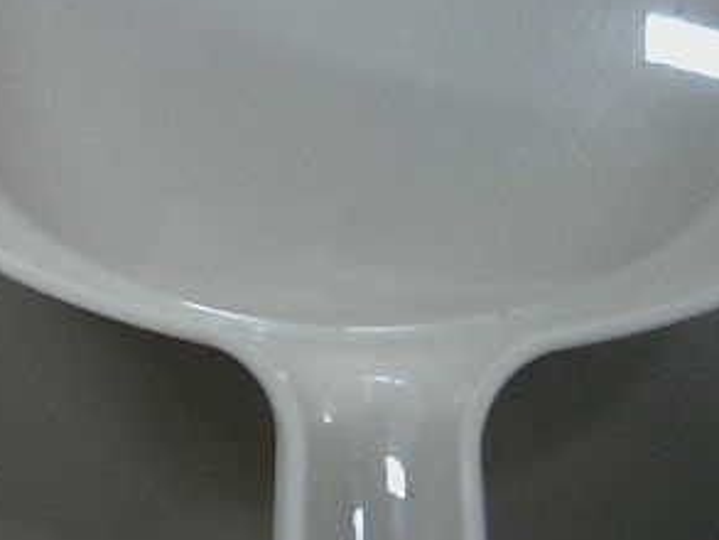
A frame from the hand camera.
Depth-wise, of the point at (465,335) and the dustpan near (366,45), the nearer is the point at (465,335).
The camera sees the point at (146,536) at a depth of 0.23 meters.
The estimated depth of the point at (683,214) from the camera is 0.25 meters.
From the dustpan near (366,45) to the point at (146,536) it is 0.12 meters.
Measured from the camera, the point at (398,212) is 0.25 meters away.
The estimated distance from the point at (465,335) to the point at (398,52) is 0.08 meters.
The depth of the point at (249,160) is 0.25 meters.
